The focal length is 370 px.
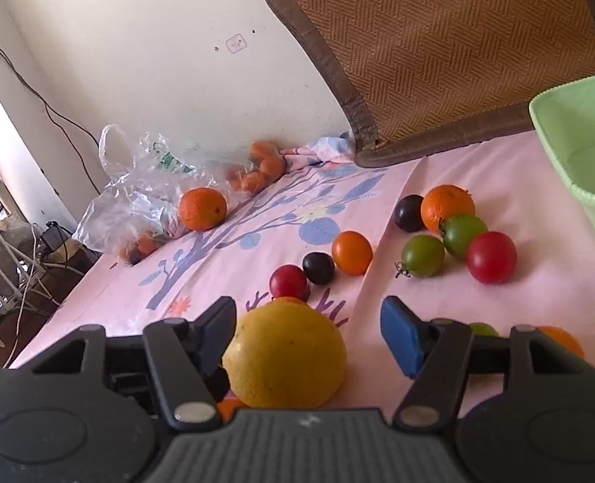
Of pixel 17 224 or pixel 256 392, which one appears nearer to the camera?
pixel 256 392

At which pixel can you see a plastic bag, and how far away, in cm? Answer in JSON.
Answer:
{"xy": [132, 188], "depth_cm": 61.2}

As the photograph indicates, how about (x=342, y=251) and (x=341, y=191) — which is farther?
(x=341, y=191)

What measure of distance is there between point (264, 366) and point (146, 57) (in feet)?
2.098

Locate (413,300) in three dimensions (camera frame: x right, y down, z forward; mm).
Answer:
(70, 36, 223)

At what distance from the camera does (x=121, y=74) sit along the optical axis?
0.651 metres

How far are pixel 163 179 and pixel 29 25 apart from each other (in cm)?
62.2

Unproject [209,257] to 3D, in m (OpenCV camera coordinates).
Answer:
(-0.103, 0.020, 0.438)

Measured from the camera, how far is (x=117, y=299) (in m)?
0.497

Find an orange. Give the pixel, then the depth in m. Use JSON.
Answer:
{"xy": [201, 207], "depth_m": 0.516}

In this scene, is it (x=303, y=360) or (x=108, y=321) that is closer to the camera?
(x=303, y=360)

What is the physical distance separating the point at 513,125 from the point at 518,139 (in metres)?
0.032

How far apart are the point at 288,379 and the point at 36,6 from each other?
981mm

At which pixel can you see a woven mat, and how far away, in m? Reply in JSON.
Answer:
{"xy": [448, 4], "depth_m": 0.339}

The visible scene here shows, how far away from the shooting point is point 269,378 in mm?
166

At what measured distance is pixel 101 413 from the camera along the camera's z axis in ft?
0.173

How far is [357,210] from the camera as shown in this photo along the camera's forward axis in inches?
14.10

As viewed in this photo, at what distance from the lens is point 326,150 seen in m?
0.529

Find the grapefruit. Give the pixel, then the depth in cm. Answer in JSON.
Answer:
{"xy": [285, 355], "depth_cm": 16.9}

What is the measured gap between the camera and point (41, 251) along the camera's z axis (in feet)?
2.637

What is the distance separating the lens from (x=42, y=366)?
0.063 metres
